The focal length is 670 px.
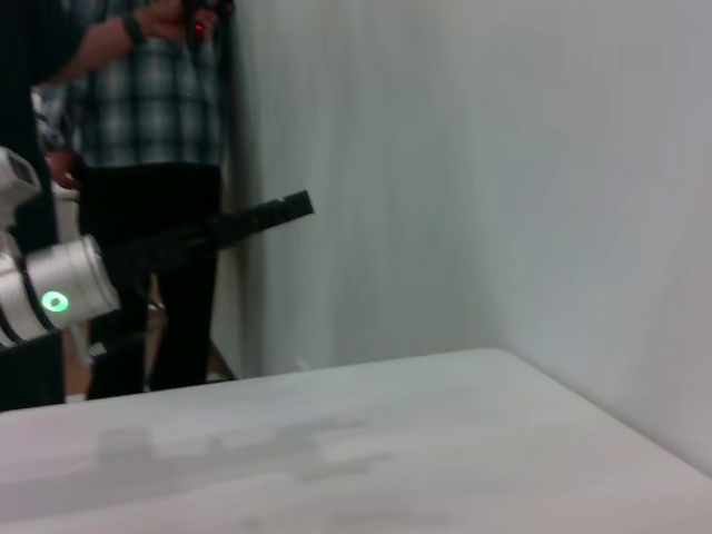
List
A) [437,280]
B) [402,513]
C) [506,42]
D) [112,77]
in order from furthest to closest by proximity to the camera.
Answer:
[112,77], [437,280], [506,42], [402,513]

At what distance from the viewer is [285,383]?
72.2cm

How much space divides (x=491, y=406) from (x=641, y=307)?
0.175 m

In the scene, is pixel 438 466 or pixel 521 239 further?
pixel 521 239

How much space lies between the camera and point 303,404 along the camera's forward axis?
67.8cm

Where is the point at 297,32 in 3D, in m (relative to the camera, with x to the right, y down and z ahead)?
(-0.136, -0.485, 1.392)

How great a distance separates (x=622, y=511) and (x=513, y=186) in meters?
0.383

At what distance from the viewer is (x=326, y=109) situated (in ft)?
4.205

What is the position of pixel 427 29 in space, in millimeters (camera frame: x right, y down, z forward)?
(88, -328, 928)

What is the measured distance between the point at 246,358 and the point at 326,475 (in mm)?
1546

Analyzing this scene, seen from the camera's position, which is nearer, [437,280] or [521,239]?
[521,239]

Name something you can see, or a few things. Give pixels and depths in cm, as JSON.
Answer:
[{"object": "person", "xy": [144, 124], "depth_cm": 148.6}]

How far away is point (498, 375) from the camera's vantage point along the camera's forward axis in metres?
0.760

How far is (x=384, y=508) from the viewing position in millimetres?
519

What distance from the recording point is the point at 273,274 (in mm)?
1704

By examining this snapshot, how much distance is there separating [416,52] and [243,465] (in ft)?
2.089

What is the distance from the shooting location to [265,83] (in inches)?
63.41

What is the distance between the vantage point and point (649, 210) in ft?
1.994
